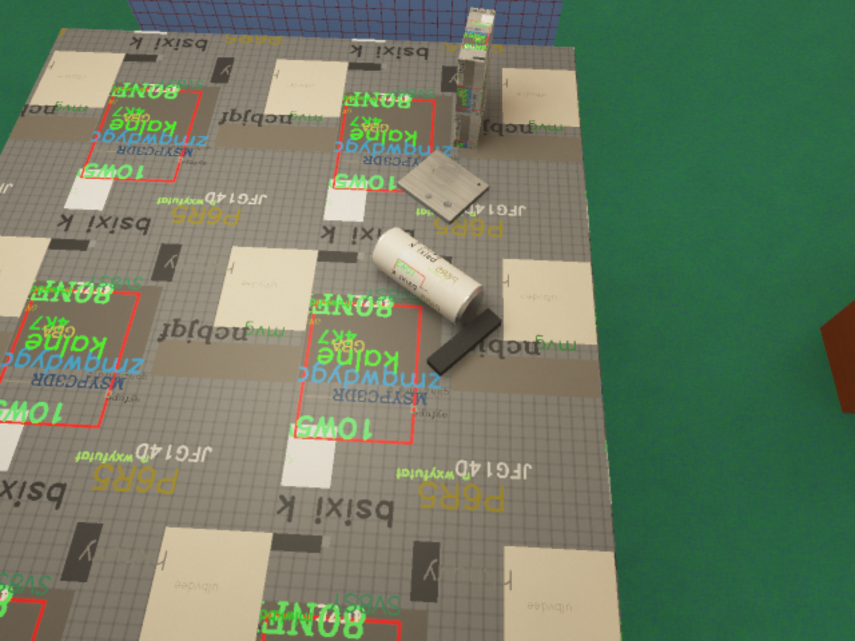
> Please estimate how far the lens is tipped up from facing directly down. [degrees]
Approx. 28°
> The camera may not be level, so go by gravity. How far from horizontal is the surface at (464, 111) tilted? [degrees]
Approx. 90°
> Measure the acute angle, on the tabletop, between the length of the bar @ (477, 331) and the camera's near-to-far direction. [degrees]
Approx. 48°
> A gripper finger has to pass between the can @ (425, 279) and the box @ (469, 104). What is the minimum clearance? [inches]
Approx. 6.9 in
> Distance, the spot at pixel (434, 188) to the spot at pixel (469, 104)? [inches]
Approx. 4.4 in
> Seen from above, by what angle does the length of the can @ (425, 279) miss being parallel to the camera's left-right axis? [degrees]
Approx. 40°
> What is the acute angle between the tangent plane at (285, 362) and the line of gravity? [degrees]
Approx. 90°
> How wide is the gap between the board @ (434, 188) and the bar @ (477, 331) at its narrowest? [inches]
Approx. 5.2 in
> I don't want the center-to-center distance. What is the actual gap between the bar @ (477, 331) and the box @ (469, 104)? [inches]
Approx. 9.9 in
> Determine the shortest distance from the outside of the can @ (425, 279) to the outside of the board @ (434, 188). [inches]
Approx. 2.5 in
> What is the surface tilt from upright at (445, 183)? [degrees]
Approx. 81°
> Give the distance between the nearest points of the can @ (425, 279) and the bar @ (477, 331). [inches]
Approx. 0.2 in
